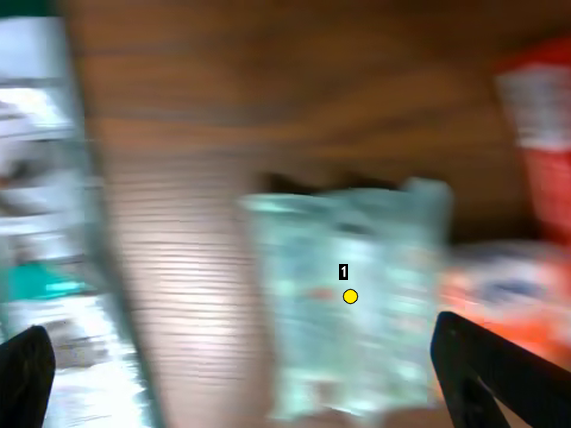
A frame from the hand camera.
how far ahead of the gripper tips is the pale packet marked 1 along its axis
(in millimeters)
93 millimetres

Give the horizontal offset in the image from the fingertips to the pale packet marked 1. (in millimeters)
right by 61 millimetres

